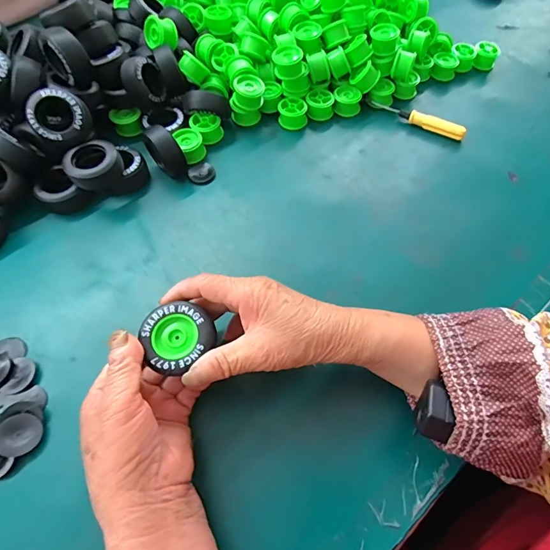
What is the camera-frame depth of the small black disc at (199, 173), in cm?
42.2
